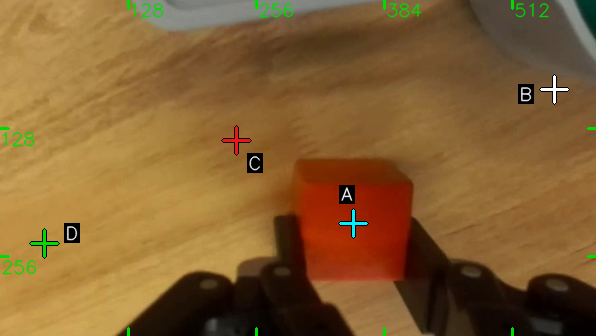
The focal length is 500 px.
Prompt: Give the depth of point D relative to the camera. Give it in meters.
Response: roughly 0.166 m

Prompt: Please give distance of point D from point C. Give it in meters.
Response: roughly 0.077 m

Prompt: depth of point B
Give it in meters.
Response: roughly 0.179 m

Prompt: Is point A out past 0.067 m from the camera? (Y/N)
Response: Y

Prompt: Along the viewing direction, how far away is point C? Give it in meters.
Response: roughly 0.167 m

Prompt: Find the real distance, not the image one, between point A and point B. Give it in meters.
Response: roughly 0.086 m

